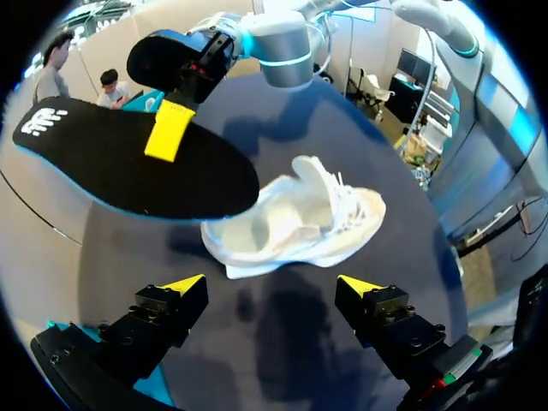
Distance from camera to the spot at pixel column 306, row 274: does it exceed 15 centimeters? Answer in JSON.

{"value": true}

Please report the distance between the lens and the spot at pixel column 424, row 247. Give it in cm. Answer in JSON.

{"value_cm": 26.4}

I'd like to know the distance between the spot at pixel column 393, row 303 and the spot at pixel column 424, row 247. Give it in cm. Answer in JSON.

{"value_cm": 32.4}

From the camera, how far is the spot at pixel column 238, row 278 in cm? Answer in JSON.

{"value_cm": 27.1}

